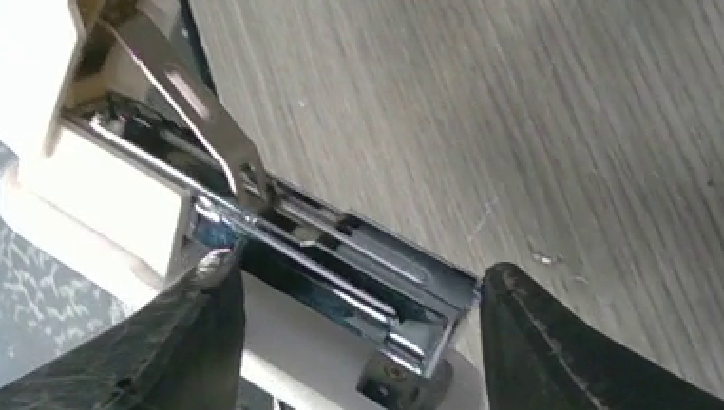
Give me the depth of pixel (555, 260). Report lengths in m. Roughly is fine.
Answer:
0.18 metres.
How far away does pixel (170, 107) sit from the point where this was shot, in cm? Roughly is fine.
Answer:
15 centimetres.
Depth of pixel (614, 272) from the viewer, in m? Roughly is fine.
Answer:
0.17 metres.
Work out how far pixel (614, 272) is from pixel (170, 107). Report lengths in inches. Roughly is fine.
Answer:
4 inches.
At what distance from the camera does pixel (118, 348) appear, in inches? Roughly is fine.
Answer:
4 inches.
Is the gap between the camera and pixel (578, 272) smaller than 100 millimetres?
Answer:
No.
